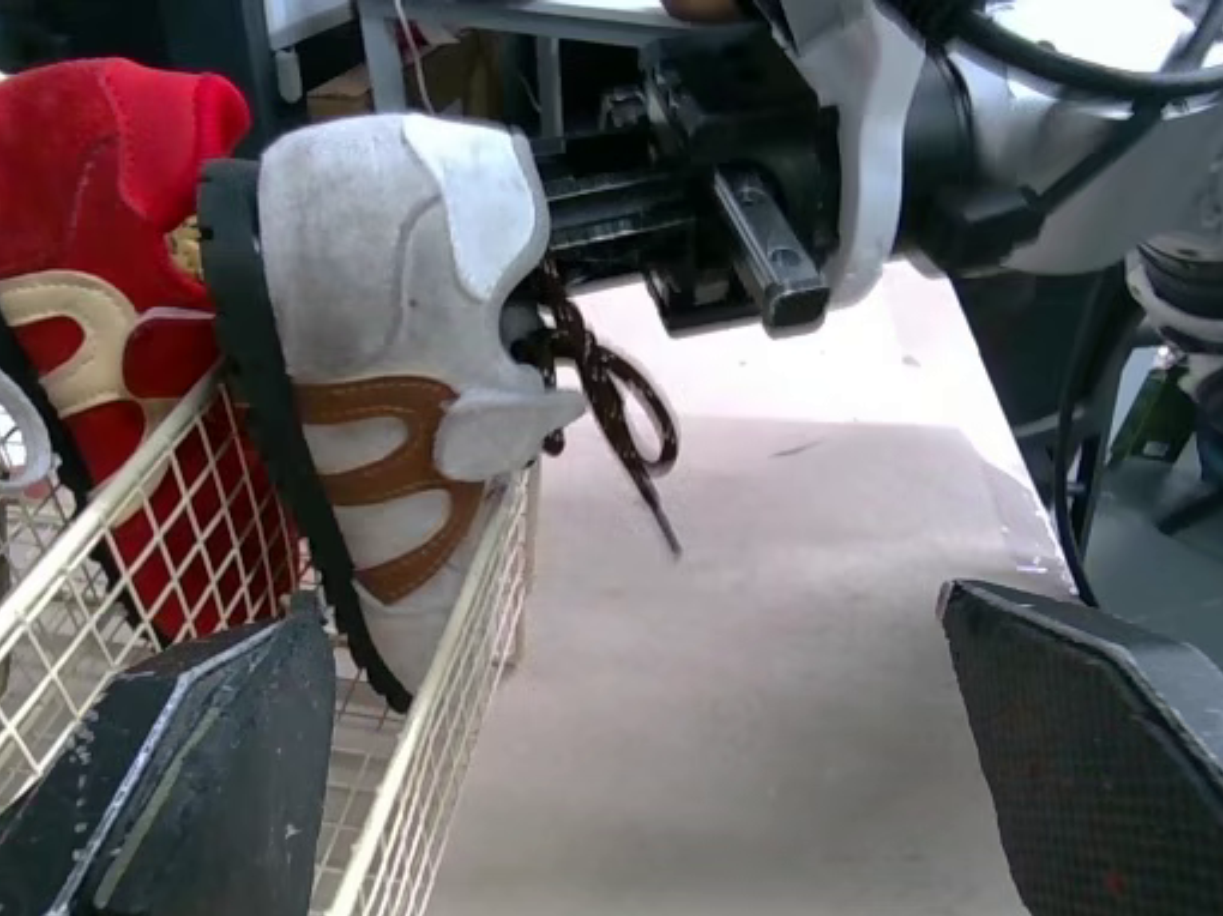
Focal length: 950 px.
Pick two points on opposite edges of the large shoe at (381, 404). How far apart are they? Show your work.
Physical size ≈ 7.4 cm
Edge pixels: (267, 454), (577, 319)
Apparent size = √((577 − 267)² + (454 − 319)²) = 338 px
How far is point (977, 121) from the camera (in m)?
0.203
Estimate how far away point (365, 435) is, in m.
0.188
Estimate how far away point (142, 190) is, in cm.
19.5
